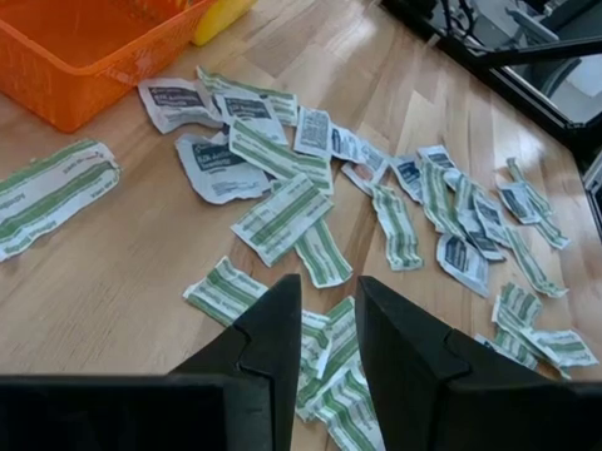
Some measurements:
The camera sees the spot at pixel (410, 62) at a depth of five hundred seventy-nine millimetres.
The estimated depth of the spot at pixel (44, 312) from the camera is one hundred seventy-five millimetres.
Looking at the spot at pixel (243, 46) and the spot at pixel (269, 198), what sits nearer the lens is the spot at pixel (269, 198).
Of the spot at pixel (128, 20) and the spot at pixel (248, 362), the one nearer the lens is the spot at pixel (248, 362).
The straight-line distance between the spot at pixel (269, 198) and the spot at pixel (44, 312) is one hundred fifty millimetres.
